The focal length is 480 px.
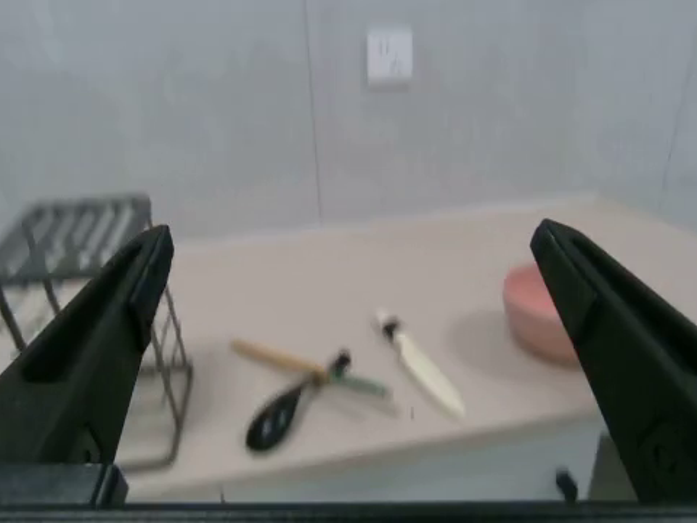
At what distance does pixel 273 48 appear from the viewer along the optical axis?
841mm

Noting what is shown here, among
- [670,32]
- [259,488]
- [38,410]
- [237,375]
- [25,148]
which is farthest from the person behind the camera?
[670,32]

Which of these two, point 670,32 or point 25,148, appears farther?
point 670,32

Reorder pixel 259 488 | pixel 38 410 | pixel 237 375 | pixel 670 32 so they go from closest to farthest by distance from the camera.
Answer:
pixel 38 410
pixel 259 488
pixel 237 375
pixel 670 32

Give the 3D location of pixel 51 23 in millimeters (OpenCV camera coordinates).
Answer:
(-485, -387, 751)

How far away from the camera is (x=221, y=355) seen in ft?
1.920

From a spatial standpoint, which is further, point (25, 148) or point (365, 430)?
point (25, 148)

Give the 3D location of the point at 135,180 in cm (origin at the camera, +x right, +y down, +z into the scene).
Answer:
(-40.2, -15.1, 87.7)

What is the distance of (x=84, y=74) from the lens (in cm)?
79.0

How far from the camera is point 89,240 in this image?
0.385 meters

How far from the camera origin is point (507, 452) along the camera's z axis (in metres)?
0.488

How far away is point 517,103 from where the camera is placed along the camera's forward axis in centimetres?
98.4

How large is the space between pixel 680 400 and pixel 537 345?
1.586ft

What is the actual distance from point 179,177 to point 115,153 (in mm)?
119

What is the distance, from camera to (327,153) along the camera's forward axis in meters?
0.937

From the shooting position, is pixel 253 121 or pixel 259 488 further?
pixel 253 121

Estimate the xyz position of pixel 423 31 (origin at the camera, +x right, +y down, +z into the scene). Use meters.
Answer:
(0.135, -0.422, 0.887)

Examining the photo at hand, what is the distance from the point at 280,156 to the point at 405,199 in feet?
0.912

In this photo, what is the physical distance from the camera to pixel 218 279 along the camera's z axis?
79.7 cm

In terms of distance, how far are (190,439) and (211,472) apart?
52 millimetres

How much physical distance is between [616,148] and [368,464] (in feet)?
3.144

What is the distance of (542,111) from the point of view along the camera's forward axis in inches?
39.44

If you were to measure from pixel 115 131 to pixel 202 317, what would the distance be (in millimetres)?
408
